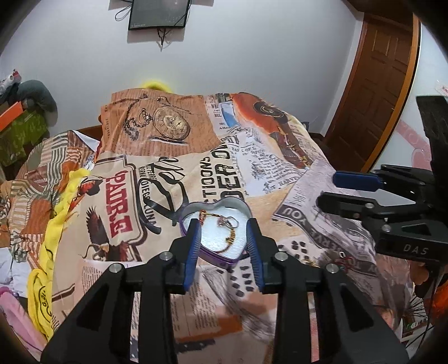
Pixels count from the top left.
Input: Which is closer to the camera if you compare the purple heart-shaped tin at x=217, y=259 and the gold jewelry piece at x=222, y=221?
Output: the purple heart-shaped tin
